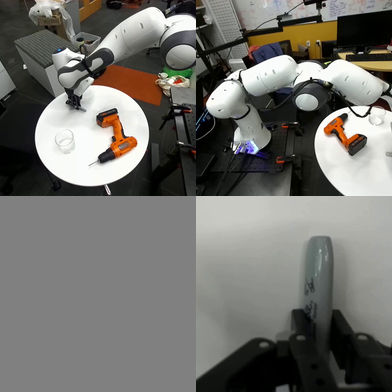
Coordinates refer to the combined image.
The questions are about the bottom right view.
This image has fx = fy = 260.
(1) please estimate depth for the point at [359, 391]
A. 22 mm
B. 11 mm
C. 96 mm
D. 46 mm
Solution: C
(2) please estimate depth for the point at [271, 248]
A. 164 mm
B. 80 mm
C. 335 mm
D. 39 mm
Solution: A
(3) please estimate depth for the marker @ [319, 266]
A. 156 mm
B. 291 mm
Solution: A
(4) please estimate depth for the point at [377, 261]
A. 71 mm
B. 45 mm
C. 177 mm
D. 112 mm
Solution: C
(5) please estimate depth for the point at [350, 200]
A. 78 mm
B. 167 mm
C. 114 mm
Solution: B
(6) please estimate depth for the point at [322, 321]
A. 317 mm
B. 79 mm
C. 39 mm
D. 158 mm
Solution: D
